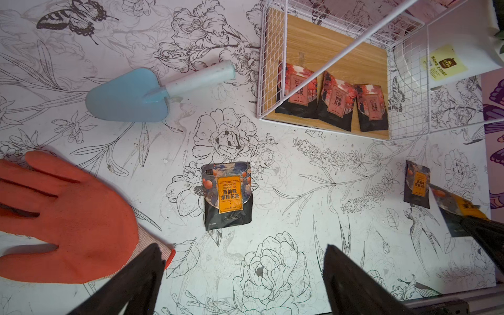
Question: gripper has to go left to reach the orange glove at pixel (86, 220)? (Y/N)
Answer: Y

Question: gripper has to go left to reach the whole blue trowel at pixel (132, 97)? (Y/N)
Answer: Y

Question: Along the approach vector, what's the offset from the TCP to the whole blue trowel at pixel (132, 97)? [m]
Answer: 0.186 metres

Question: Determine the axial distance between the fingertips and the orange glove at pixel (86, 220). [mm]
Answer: 95 millimetres

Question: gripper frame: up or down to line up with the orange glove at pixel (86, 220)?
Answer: down

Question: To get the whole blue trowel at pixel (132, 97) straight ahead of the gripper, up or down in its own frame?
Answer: up

